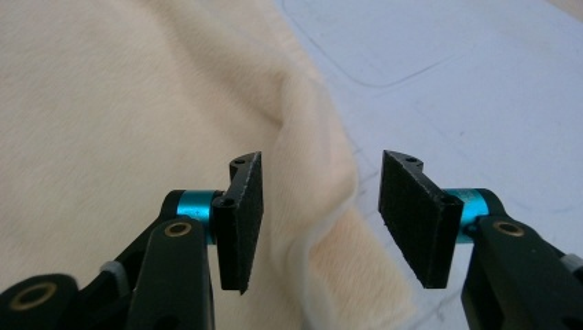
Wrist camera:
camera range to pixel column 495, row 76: 23.8 cm
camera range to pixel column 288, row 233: 14.5 cm
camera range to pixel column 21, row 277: 15.7 cm
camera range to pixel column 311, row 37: 25.5 cm
